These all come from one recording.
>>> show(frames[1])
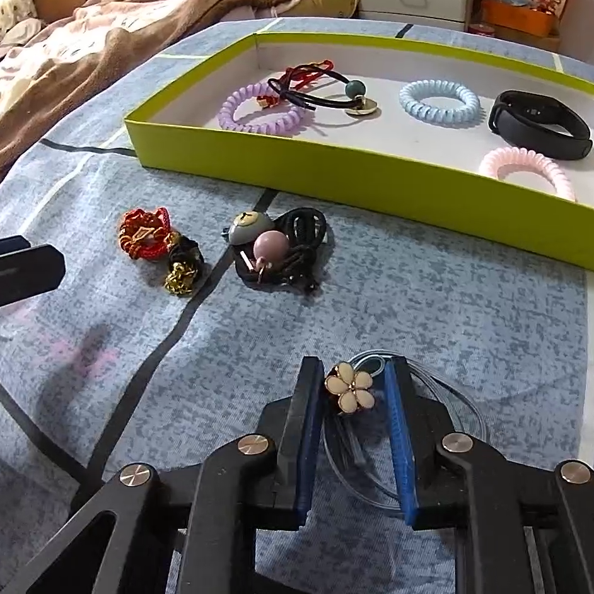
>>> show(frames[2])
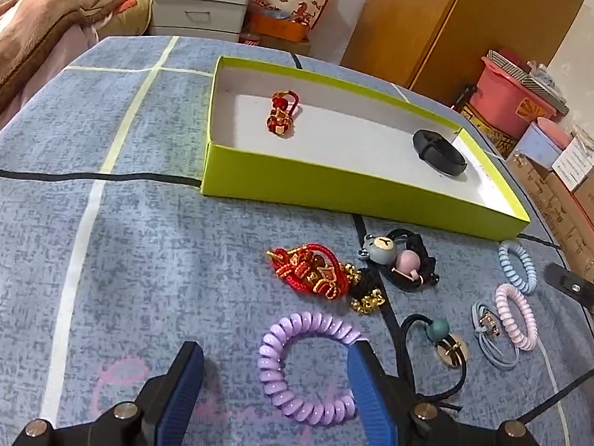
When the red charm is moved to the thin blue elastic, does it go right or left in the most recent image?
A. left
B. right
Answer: B
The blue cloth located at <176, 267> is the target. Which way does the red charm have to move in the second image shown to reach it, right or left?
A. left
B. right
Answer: A
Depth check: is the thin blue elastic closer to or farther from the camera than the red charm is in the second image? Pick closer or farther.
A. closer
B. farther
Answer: B
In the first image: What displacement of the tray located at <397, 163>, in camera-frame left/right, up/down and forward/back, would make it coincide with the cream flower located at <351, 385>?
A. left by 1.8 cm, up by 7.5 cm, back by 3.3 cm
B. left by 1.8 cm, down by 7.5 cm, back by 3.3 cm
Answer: B
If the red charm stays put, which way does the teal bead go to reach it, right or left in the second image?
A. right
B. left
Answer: B
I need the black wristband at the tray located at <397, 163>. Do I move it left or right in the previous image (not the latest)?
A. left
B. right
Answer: A
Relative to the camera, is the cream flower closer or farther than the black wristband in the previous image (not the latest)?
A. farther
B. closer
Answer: B
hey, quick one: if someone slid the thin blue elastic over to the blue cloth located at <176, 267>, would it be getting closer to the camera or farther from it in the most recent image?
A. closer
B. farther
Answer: A
